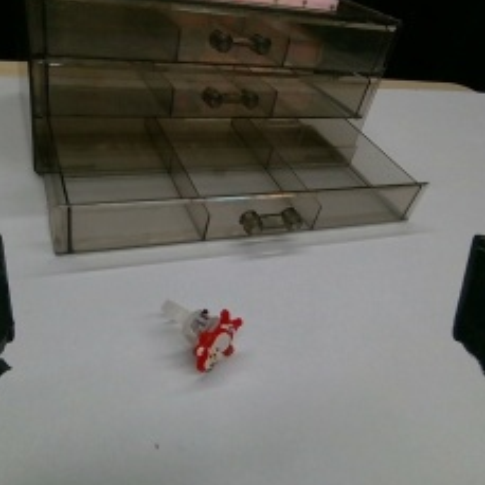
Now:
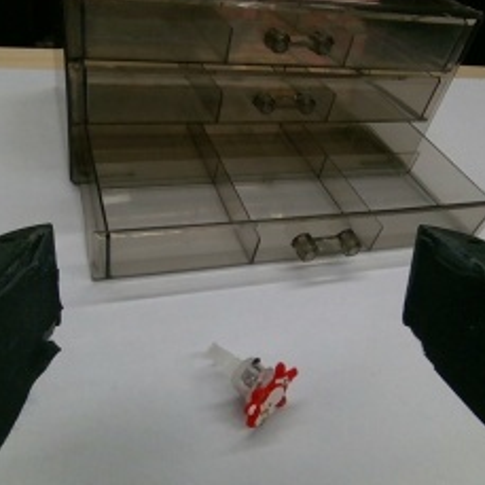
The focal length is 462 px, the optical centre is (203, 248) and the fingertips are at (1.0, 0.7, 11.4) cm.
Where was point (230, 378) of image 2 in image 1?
[181, 329]
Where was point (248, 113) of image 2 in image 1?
[199, 108]
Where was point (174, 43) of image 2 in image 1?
[128, 42]
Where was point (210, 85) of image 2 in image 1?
[163, 82]
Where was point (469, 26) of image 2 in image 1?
[390, 32]
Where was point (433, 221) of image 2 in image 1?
[366, 200]
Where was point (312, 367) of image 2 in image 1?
[257, 324]
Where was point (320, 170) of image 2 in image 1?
[267, 162]
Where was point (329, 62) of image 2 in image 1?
[269, 62]
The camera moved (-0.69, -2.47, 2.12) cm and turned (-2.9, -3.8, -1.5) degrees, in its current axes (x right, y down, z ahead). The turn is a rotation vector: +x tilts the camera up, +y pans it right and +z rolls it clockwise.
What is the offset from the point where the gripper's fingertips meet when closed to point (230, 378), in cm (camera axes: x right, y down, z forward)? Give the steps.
In image 1: (181, 329)
Lens distortion: small
Without the rotation = (181, 329) rotated by (2.9, 3.8, 1.5) degrees = (210, 305)
Parallax in y = 305 - 378 = -73 px
Pixels from centre = 305 - 248 = 57 px
Depth = (focal length * move down - pixels from centre * move ahead) / parallax = (462 * (-2.47) - 57 * 2.12) / (-73) = (-1141.14 - 120.84) / (-73) = -1261.98 / (-73) = 17.3 cm
Right of the camera = (x - centre x) * depth / focal length = (230 - 203) * 17.3 / 462 = 1.0 cm
Down from the camera = (y - centre y) * depth / focal length = (378 - 248) * 17.3 / 462 = 4.9 cm
From the fingertips = (right, down, depth) - fingertips = (1.0, 4.9, 17.3) - (1.0, 0.7, 11.4) = (0.0, 4.2, 5.9) cm
Between the fingers? no
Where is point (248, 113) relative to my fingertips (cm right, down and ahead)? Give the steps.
In image 1: (199, 108)
Lens distortion: small
Without the rotation = (199, 108) rotated by (2.9, 3.8, 1.5) degrees = (234, 82)
Parallax in y = 82 - 113 = -31 px
Pixels from centre = 82 - 248 = -166 px
Depth = (focal length * move down - pixels from centre * move ahead) / parallax = (462 * (-2.47) - (-166) * 2.12) / (-31) = (-1141.14 - (-351.92)) / (-31) = -789.22 / (-31) = 25.5 cm
Right of the camera = (x - centre x) * depth / focal length = (248 - 203) * 25.5 / 462 = 2.5 cm
Down from the camera = (y - centre y) * depth / focal length = (113 - 248) * 25.5 / 462 = -7.5 cm
From the fingertips = (right, down, depth) - fingertips = (2.5, -7.5, 25.5) - (1.0, 0.7, 11.4) = (1.5, -8.2, 14.1) cm
Between the fingers? no
